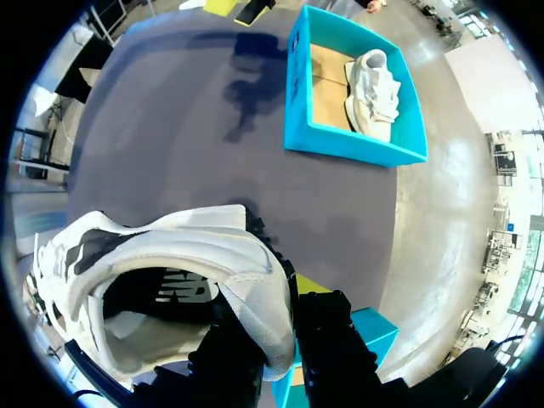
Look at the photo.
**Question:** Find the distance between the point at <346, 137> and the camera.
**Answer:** Looks like 250 mm.

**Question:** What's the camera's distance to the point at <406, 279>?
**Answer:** It's 1542 mm away.

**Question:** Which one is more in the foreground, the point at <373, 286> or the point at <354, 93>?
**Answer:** The point at <354, 93> is closest.

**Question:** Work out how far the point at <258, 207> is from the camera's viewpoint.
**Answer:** Around 353 mm.

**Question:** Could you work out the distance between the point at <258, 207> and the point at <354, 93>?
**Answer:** Estimated: 358 mm.

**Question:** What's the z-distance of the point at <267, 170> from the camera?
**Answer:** The point at <267, 170> sits about 352 mm away.

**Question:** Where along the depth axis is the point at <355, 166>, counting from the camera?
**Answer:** That's 401 mm.

